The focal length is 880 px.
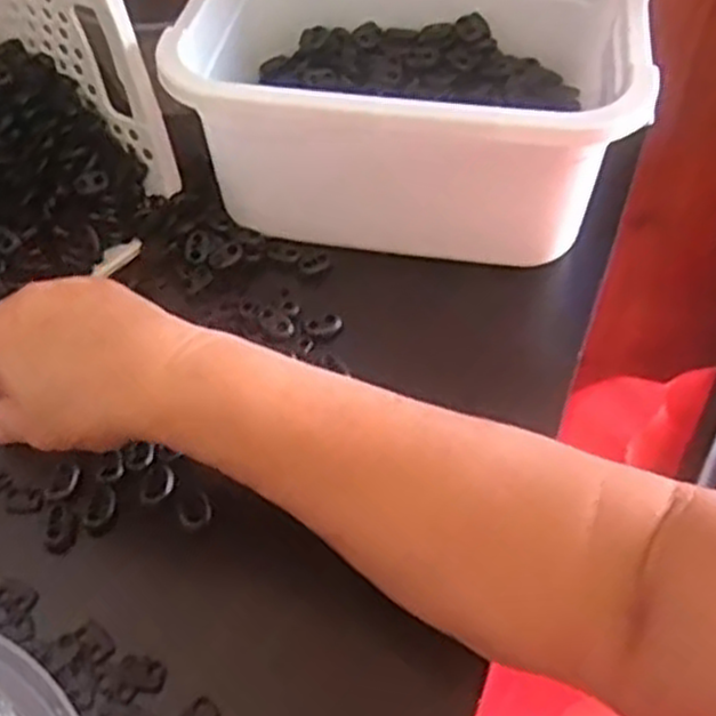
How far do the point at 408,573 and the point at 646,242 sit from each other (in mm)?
565

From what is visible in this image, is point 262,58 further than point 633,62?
Yes

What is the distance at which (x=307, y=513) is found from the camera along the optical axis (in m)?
0.359

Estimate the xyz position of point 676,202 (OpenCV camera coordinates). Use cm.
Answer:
(28.1, -13.7, 77.5)

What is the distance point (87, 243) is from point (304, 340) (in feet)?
0.453

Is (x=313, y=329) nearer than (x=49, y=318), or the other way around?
(x=49, y=318)

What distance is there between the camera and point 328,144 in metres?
0.444

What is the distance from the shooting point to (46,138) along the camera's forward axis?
49.0cm

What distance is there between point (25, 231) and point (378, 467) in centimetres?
25.8

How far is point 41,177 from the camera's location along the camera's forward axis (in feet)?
1.583

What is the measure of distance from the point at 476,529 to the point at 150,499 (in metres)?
0.164

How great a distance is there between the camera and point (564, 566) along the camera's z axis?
33.6 cm

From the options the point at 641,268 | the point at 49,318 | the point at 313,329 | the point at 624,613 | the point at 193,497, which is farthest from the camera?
the point at 641,268

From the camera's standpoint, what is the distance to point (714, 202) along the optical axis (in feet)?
2.485

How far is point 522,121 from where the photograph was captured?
39.4 cm

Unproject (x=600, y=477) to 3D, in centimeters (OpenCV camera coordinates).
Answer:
(9.3, 4.6, 34.6)

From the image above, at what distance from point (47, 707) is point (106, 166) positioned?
0.293 metres

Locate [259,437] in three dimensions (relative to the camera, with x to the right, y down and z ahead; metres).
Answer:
(-0.039, 0.032, 0.352)

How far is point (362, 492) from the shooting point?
346 millimetres

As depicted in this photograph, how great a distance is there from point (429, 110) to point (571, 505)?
0.188 meters

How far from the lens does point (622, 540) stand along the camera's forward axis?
0.332 m

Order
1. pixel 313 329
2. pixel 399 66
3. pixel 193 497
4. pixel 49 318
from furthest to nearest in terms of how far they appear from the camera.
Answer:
1. pixel 399 66
2. pixel 313 329
3. pixel 193 497
4. pixel 49 318

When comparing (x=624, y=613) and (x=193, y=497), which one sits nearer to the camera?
(x=624, y=613)
